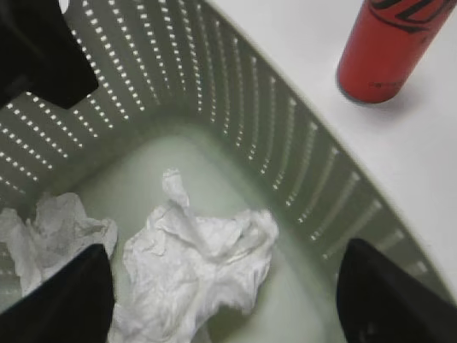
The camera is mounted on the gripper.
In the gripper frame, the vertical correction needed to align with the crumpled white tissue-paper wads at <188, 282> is 7.8 cm down.
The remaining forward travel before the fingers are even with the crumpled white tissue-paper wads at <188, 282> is 10.2 cm.
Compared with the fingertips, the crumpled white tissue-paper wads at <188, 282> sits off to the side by 2.2 cm left.
